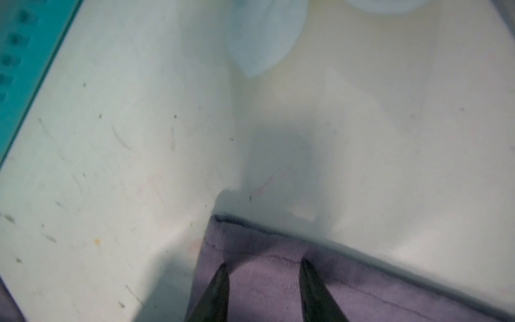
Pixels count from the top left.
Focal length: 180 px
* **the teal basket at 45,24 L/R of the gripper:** left
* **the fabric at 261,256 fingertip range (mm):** 8
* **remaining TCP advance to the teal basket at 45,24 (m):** 0.041
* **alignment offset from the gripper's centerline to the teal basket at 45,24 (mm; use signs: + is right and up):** (-97, 105)
